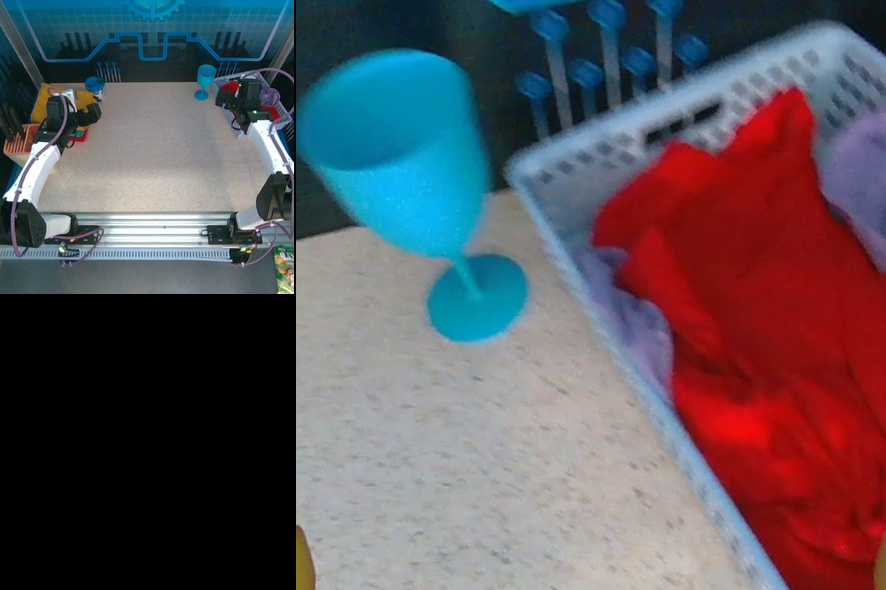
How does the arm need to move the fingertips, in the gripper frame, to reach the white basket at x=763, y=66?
11.6 centimetres to the right, 6.0 centimetres up and 35.9 centimetres forward
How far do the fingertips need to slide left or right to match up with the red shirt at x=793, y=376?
10.5 centimetres to the right
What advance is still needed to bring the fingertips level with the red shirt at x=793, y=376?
approx. 19.3 centimetres
